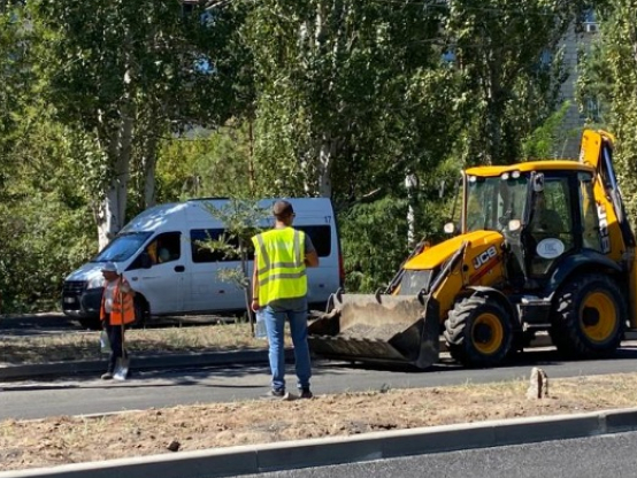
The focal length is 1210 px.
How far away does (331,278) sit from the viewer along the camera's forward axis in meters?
23.9

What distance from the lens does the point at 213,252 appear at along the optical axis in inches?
898

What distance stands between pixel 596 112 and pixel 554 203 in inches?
1302

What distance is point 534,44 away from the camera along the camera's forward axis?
94.7ft

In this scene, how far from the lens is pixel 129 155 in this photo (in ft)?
81.7

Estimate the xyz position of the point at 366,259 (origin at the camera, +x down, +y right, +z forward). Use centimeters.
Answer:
(47, 111, 2828)

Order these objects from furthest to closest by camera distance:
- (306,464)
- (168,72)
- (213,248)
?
(168,72), (213,248), (306,464)

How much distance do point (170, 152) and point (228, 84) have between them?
16.2 metres

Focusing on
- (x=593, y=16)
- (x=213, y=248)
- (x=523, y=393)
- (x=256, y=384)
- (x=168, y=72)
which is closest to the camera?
(x=523, y=393)

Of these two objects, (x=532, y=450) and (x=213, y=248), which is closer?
(x=532, y=450)

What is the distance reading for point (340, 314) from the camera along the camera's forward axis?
15.2m

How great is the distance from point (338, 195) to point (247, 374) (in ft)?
45.7

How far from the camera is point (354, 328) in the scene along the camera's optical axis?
14.8 meters

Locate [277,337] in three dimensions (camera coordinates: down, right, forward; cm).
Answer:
(87, -36, 1073)

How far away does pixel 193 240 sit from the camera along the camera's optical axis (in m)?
22.9

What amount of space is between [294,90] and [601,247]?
442 inches

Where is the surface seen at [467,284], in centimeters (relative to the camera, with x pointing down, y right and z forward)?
(56, 184, 1507)

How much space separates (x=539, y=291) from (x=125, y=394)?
574 centimetres

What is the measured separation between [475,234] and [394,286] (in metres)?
1.25

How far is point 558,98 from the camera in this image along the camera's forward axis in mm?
35357

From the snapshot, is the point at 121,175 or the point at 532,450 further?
the point at 121,175

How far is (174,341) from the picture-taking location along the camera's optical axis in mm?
17777
